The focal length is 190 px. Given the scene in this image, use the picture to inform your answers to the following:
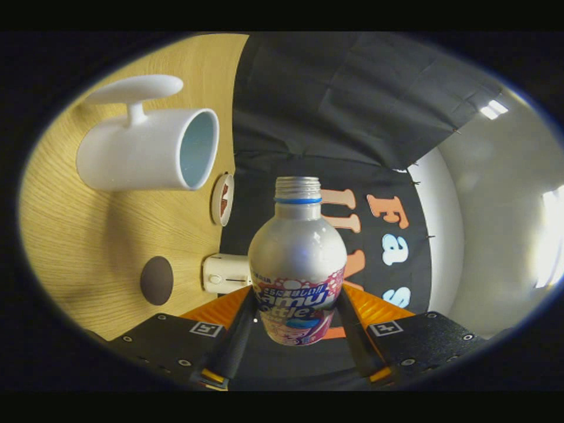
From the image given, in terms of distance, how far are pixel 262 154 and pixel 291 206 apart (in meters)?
0.822

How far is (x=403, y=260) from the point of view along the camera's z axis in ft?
2.515

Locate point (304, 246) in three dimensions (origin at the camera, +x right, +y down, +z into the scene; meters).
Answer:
(0.012, 0.021, 0.098)

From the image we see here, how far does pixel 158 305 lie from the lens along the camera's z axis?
0.679ft

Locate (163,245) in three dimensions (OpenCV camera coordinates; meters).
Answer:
(-0.176, 0.055, 0.242)

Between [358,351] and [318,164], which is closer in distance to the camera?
[358,351]

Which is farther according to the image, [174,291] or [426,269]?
[426,269]

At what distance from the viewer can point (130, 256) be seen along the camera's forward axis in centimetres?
15.3

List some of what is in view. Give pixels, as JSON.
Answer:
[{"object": "wooden table", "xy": [87, 247]}]

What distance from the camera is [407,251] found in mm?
784

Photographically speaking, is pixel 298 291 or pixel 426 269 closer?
pixel 298 291

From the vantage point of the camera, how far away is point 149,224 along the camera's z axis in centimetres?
19.8

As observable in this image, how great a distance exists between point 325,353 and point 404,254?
64.8cm

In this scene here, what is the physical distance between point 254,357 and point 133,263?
73.1 cm

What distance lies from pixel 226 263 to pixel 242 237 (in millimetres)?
254

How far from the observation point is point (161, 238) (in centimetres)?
23.5

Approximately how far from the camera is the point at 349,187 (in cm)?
85.9

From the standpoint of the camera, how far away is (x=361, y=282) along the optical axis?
71.2 centimetres
